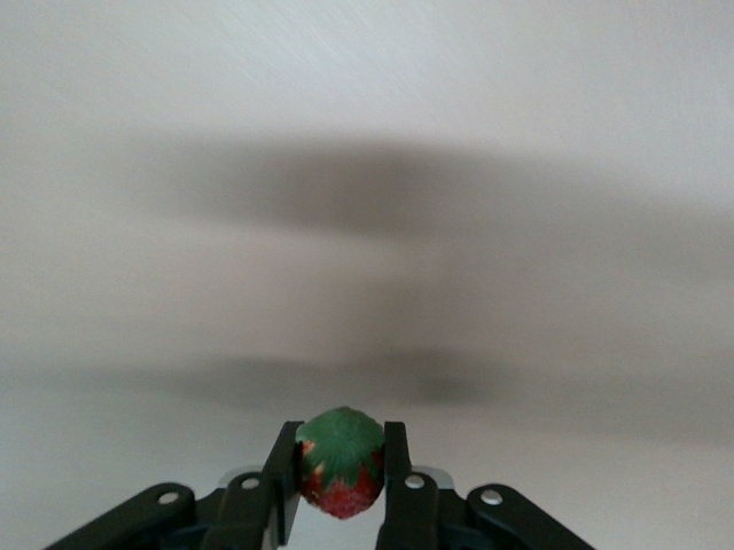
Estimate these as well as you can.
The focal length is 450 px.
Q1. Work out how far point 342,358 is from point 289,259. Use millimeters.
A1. Around 53mm.

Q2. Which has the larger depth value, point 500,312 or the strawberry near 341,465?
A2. Point 500,312.

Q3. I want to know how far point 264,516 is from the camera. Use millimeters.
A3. Around 98mm.

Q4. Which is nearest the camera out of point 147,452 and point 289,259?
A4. Point 289,259.

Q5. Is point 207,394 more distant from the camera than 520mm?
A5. Nope.

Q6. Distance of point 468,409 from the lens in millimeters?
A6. Around 219mm.

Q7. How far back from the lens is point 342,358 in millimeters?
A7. Around 205mm.

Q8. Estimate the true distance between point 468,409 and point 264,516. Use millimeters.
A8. Around 141mm.

